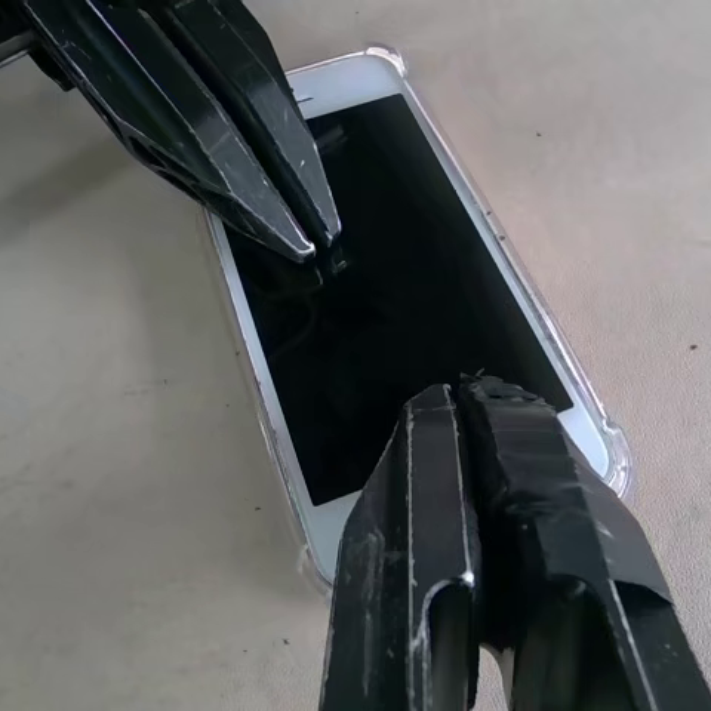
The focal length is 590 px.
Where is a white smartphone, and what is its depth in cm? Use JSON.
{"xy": [430, 302], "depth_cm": 11.2}
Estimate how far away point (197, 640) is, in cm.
9.6
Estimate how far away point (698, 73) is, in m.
0.139
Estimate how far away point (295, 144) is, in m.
0.106
